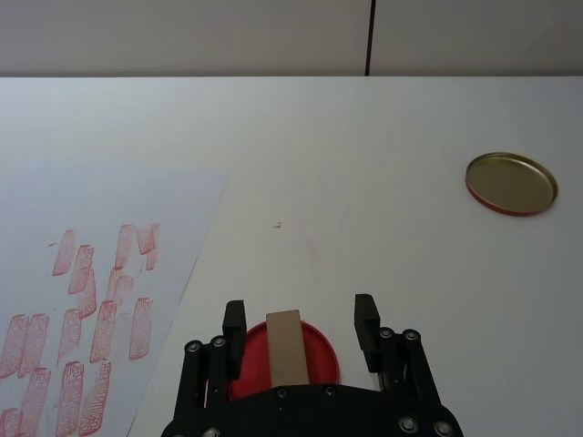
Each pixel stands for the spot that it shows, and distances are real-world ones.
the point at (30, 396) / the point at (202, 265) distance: 0.13 meters
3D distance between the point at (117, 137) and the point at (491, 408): 0.39 meters
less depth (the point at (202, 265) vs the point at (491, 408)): the point at (491, 408)
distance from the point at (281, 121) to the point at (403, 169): 0.13 meters
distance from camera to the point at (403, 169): 0.31 meters
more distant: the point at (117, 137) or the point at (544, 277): the point at (117, 137)
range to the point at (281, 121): 0.36 meters
